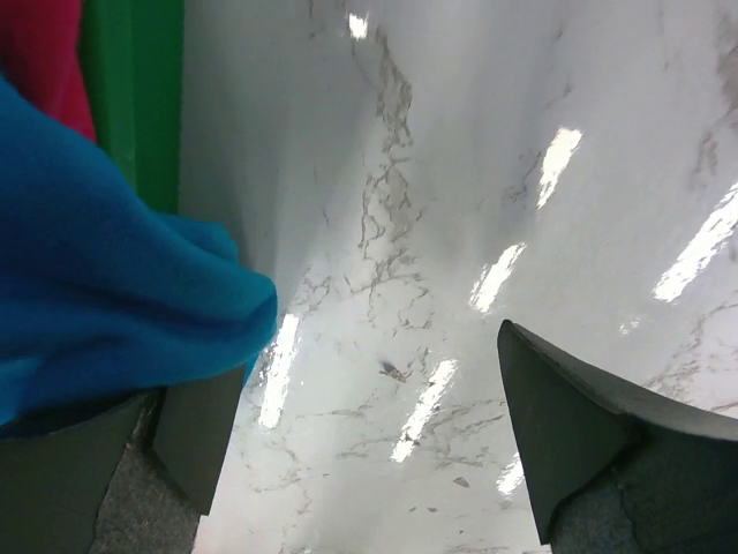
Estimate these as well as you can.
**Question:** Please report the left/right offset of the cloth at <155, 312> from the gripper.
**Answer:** left 46 mm

